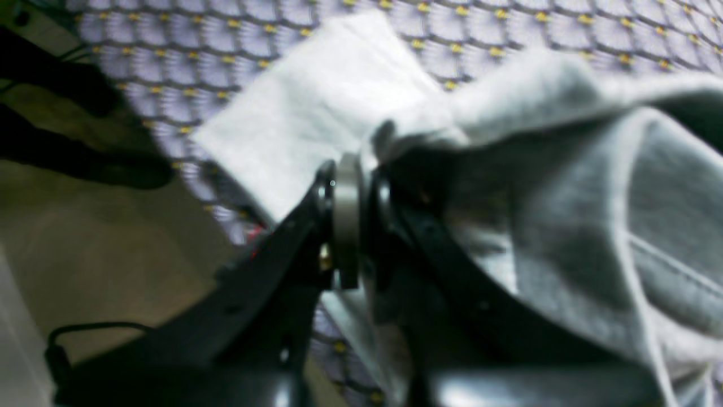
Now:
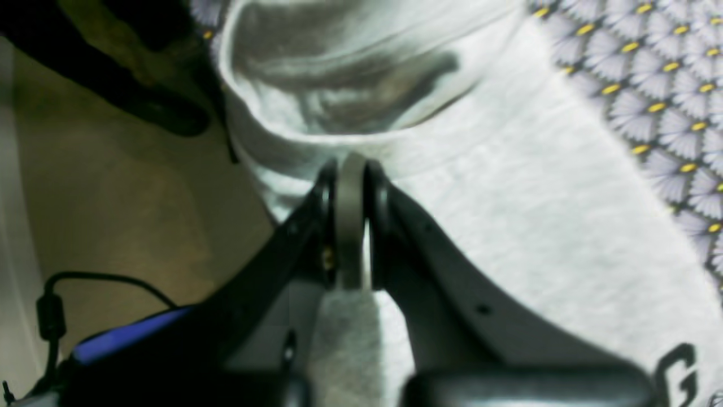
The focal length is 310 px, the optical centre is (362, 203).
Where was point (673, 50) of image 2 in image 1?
out of view
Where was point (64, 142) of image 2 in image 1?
[37, 225]
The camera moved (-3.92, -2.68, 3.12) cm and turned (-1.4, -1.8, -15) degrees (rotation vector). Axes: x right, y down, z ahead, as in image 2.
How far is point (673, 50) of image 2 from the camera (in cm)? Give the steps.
Same point in image 1: out of view, so can't triangulate
Estimated depth ≈ 17.0 cm
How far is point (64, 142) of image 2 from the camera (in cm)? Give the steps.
Same point in image 1: (37, 225)
Lens distortion: small
Without the rotation = (37, 225) rotated by (1.4, 1.8, 15) degrees = (62, 136)
Disparity in y = 136 - 142 = -6 px, too small to triangulate
Estimated depth ≈ 98.0 cm
